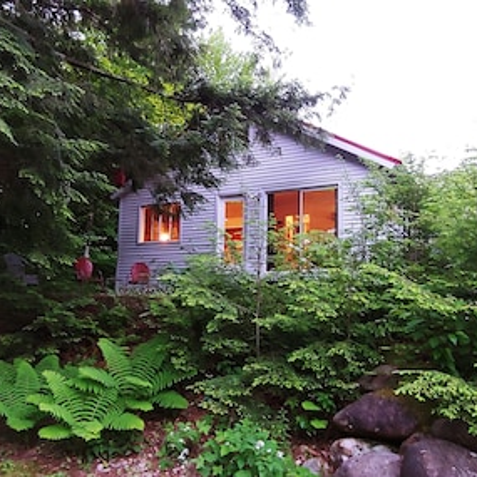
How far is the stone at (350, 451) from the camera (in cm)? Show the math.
Edge pixels: (332, 465), (370, 443)
Physical size ≈ 33.6 cm
Size in pixels = √((370 − 332)² + (465 − 443)²) = 44 px
Focal length ≈ 500 px
Distance = focal length × physical size ÷ size in pixels = 500 × 33.6 ÷ 44 = 381.8 cm
